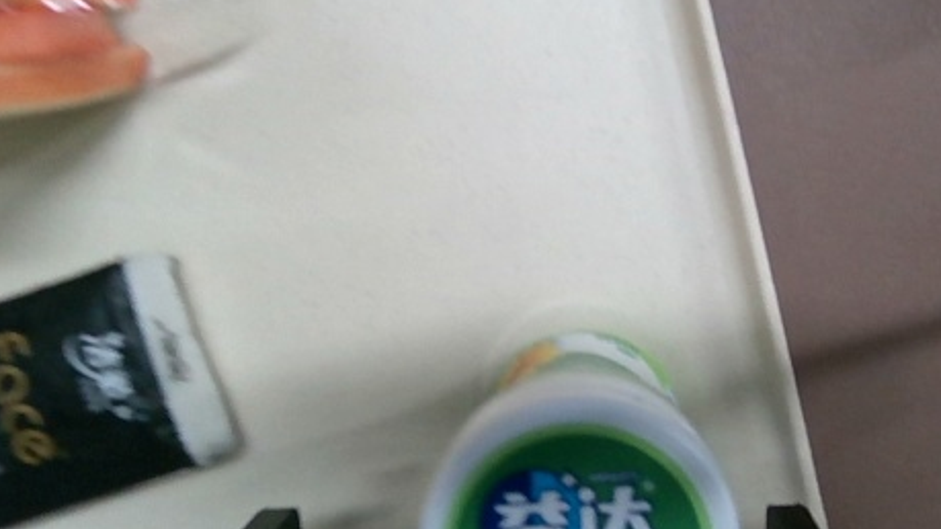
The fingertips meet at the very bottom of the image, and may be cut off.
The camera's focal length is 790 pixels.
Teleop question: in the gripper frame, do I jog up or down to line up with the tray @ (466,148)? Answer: up
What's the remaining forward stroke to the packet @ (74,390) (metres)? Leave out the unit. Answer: 0.034
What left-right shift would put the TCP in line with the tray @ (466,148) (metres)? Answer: 0.024 to the left
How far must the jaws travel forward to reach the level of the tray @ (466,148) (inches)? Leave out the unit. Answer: 2.5
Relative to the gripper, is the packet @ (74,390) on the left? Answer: Yes.
